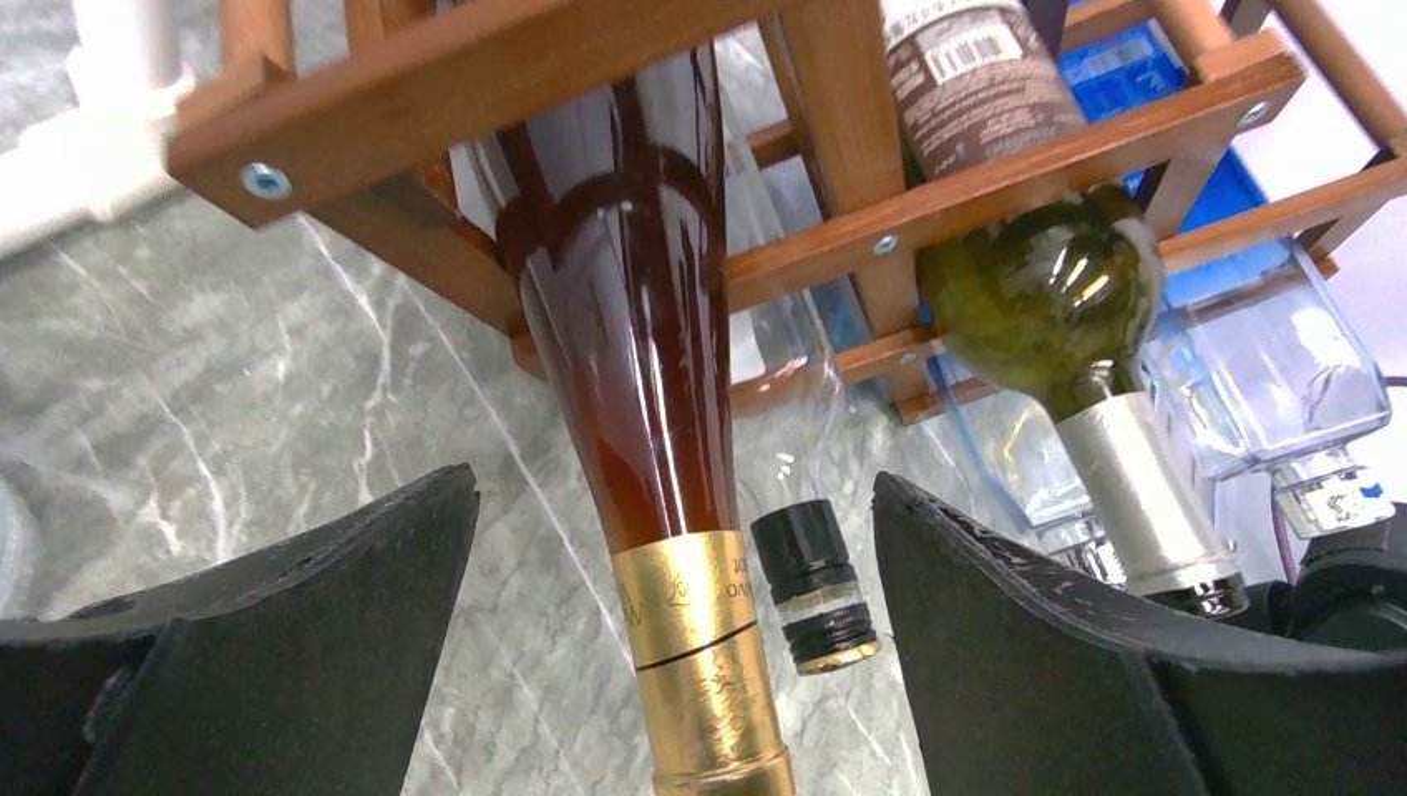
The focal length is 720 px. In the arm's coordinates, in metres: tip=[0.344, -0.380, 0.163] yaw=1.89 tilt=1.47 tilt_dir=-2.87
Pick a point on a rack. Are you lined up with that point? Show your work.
Rack: pixel (324, 141)
Spot straight below the gripper: (665, 492)
Gap right in the image ≈ -0.078 m
Gap up in the image ≈ 0.037 m
Image right, in the arm's axes = (cos(yaw), sin(yaw)) = (cos(1.89), sin(1.89)) = (-0.314, 0.949)
Image up, in the arm's axes = (-sin(yaw), cos(yaw)) = (-0.949, -0.314)
Move = gap right × image right + gap up × image up = -0.078 × (-0.314, 0.949) + 0.037 × (-0.949, -0.314) = (-0.011, -0.086) m
Target = tip + move = (0.344, -0.380) + (-0.011, -0.086) = (0.333, -0.466) m
Distance to move = √((-0.011)² + (-0.086)²) = 0.087 m
Lined up (within 0.02 m)? 0.087 ≥ 0.02, so no
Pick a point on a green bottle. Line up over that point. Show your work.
Green bottle: pixel (1042, 289)
Spot straight below the gripper: (665, 492)
Gap right in the image ≈ 0.118 m
Gap up in the image ≈ 0.089 m
Image right, in the arm's axes = (cos(yaw), sin(yaw)) = (cos(1.89), sin(1.89)) = (-0.314, 0.949)
Image up, in the arm's axes = (-sin(yaw), cos(yaw)) = (-0.949, -0.314)
Move = gap right × image right + gap up × image up = 0.118 × (-0.314, 0.949) + 0.089 × (-0.949, -0.314) = (-0.122, 0.084) m
Target = tip + move = (0.344, -0.380) + (-0.122, 0.084) = (0.222, -0.296) m
Distance to move = √((-0.122)² + 0.084²) = 0.148 m
Lined up already (within 0.02 m)? 0.148 ≥ 0.02, so no
